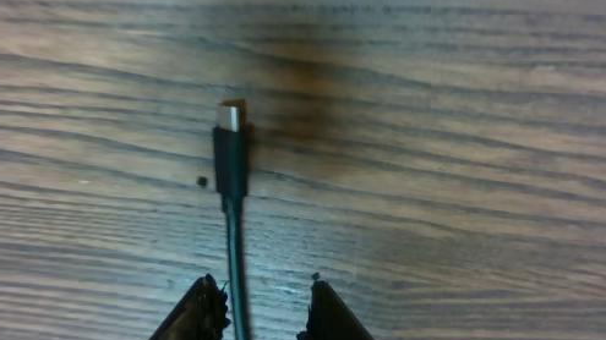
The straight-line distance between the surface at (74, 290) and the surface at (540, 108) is 164mm.
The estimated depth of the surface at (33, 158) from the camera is 121mm.
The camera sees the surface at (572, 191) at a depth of 130mm.
